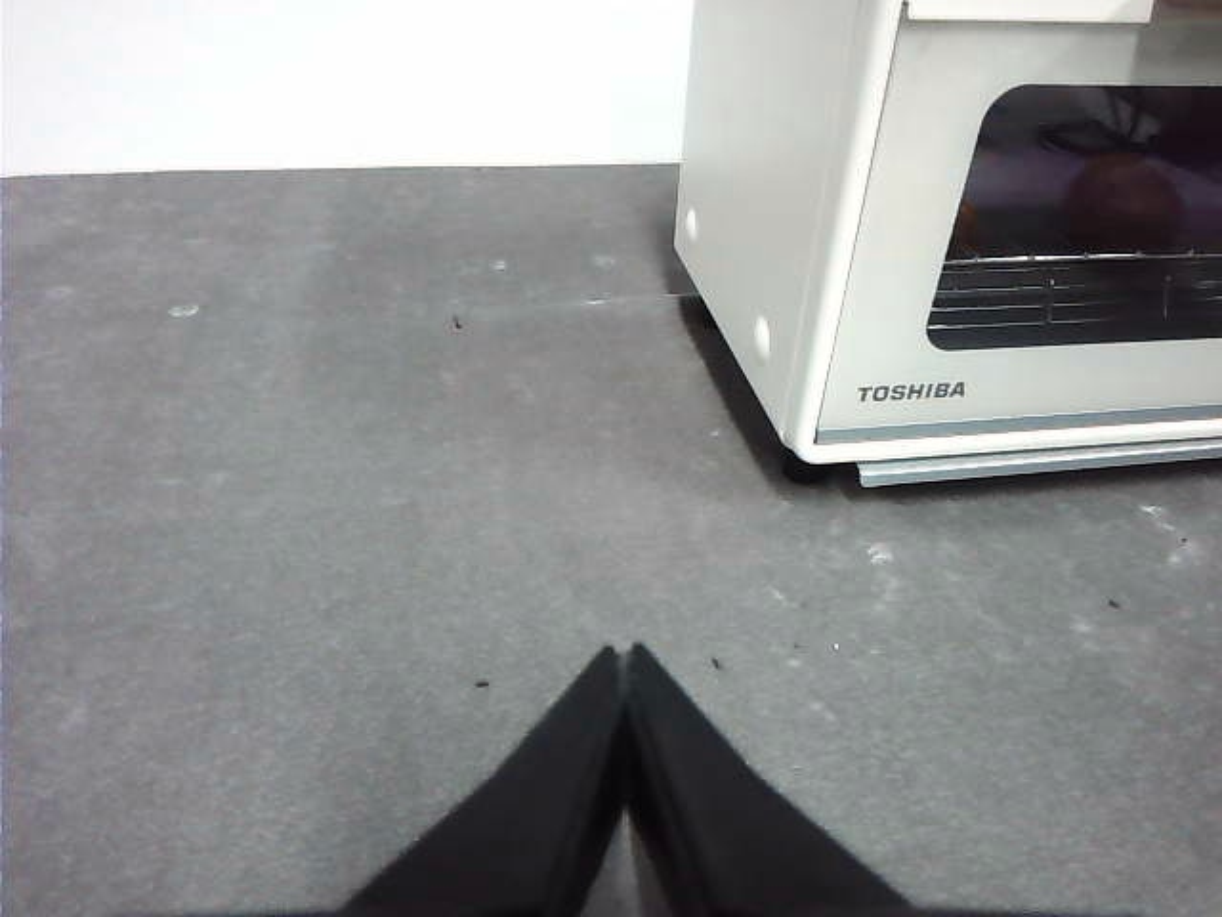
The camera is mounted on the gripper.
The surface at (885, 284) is 101 mm above the tabletop.
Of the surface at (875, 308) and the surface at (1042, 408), the surface at (875, 308) is higher.
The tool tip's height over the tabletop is 119 mm.
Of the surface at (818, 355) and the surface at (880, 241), the surface at (880, 241) is higher.
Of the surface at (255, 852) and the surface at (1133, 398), the surface at (1133, 398) is higher.
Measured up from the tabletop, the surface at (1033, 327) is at 79 mm.
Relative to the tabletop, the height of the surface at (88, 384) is 0 mm.
